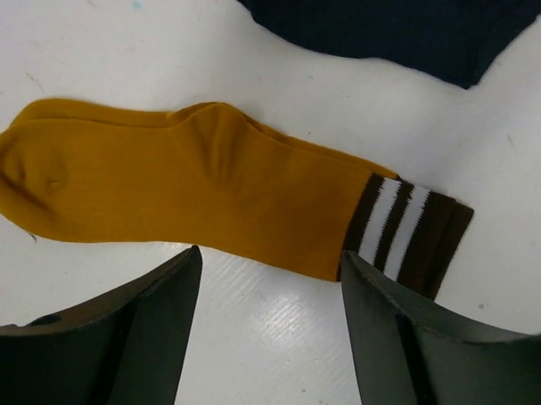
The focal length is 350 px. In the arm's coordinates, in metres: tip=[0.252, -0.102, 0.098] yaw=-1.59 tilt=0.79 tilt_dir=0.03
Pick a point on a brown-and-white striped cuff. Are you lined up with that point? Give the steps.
Brown-and-white striped cuff: pixel (406, 227)
Going straight down, the gripper lands at: (282, 230)
Offset right in the image ~ 0.082 m
Offset up in the image ~ 0.005 m
Image right, in the arm's axes = (cos(yaw), sin(yaw)) = (cos(-1.59), sin(-1.59)) = (-0.019, -1.000)
Image up, in the arm's axes = (-sin(yaw), cos(yaw)) = (1.000, -0.019)
Move = offset right * image right + offset up * image up = 0.082 * (-0.019, -1.000) + 0.005 * (1.000, -0.019) = (0.003, -0.082) m
Target = tip + move = (0.252, -0.102) + (0.003, -0.082) = (0.255, -0.184) m
Distance to move = sqrt(0.003**2 + (-0.082)**2) = 0.082 m
Lined up (within 0.02 m)? 0.082 >= 0.02, so no
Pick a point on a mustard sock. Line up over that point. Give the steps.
Mustard sock: pixel (207, 180)
Going straight down, the gripper lands at: (282, 230)
Offset right in the image ~ -0.051 m
Offset up in the image ~ 0.033 m
Image right, in the arm's axes = (cos(yaw), sin(yaw)) = (cos(-1.59), sin(-1.59)) = (-0.019, -1.000)
Image up, in the arm's axes = (-sin(yaw), cos(yaw)) = (1.000, -0.019)
Move = offset right * image right + offset up * image up = -0.051 * (-0.019, -1.000) + 0.033 * (1.000, -0.019) = (0.034, 0.050) m
Target = tip + move = (0.252, -0.102) + (0.034, 0.050) = (0.286, -0.052) m
Distance to move = sqrt(0.034**2 + 0.050**2) = 0.060 m
Already lined up (within 0.02 m)? 0.060 >= 0.02, so no
